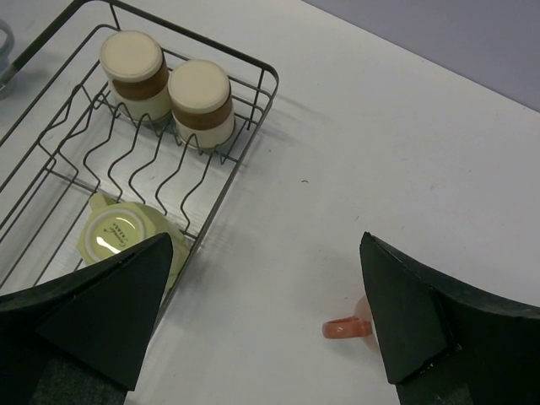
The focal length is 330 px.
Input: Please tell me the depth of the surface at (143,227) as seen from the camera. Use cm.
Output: It's roughly 27.4 cm from the lens.
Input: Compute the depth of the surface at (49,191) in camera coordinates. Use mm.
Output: It's 412 mm away.
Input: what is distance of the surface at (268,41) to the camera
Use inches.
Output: That's 20.0 in.
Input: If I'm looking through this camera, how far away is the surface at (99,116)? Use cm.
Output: Looks like 44.8 cm.
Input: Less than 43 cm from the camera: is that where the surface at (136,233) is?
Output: yes
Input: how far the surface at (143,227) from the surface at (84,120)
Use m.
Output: It's about 0.263 m.
